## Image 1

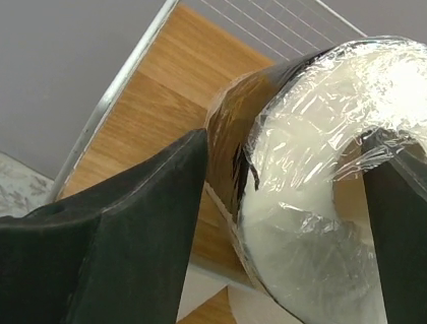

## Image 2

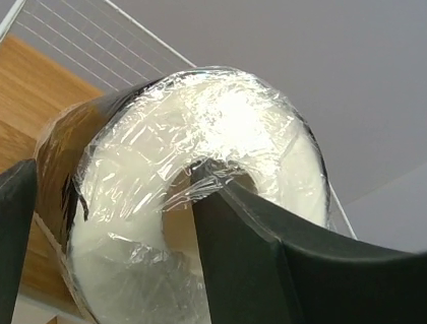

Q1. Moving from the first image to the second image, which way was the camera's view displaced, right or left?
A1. Right.

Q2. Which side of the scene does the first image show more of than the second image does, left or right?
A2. Left.

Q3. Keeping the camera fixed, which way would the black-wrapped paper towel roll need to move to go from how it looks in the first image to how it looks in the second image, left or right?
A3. Left.

